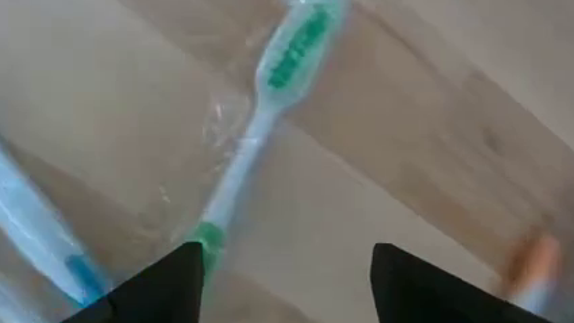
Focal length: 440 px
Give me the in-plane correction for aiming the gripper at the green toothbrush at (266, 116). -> Approximately 0.5cm left and 3.2cm up.
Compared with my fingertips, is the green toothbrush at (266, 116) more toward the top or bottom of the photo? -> The green toothbrush at (266, 116) is closer to the top edge than the fingertips.
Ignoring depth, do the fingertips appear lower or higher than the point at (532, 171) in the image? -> The fingertips are lower in the image.
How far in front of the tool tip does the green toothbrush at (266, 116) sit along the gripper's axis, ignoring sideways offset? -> The green toothbrush at (266, 116): 1.8cm.
